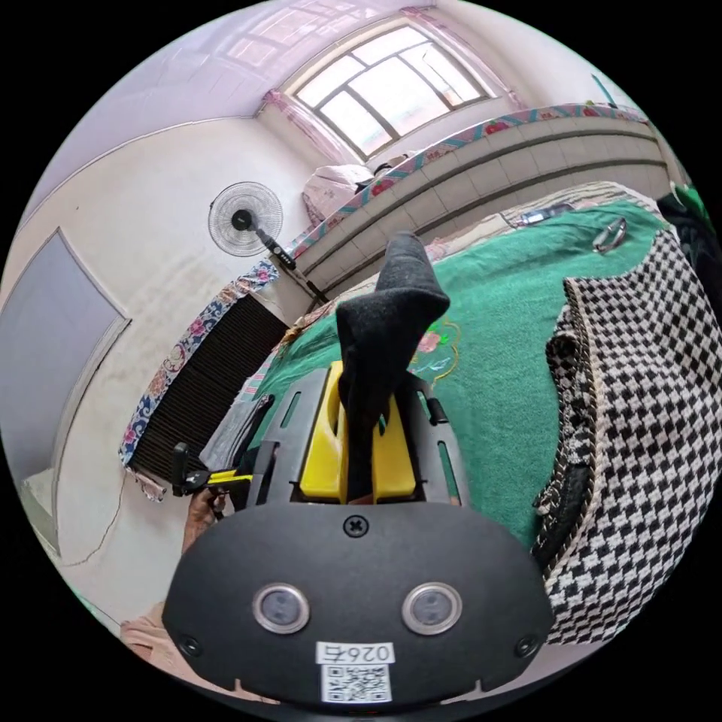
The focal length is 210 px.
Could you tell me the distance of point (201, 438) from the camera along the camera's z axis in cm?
105.7

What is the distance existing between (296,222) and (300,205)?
355 mm

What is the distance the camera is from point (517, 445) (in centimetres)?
24.8

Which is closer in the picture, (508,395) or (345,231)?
(508,395)

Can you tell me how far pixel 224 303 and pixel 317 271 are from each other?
2.910ft

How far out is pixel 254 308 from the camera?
1472 millimetres

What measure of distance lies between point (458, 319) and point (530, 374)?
23.2cm

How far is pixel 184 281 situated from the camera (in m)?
1.181

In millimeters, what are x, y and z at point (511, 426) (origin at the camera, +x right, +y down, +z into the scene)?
(225, 92, 270)

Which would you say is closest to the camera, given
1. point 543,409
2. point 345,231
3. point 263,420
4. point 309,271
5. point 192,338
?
point 543,409

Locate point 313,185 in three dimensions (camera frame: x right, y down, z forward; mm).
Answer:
(-647, -2306, 2107)

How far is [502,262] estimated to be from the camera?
46.5 cm

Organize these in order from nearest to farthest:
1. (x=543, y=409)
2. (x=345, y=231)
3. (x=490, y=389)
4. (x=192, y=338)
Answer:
(x=543, y=409) < (x=490, y=389) < (x=192, y=338) < (x=345, y=231)

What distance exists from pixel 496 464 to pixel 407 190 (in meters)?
1.598

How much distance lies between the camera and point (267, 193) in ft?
3.371

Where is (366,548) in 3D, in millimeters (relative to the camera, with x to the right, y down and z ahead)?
(1, 44, 40)

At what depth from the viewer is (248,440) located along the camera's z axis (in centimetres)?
84.2

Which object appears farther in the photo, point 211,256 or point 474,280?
point 211,256

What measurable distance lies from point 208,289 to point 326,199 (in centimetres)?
178.8

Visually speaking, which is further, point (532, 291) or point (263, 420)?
point (263, 420)

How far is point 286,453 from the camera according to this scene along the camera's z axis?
2.71 inches

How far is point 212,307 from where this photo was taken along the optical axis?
4.012 feet

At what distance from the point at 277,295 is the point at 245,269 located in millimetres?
377
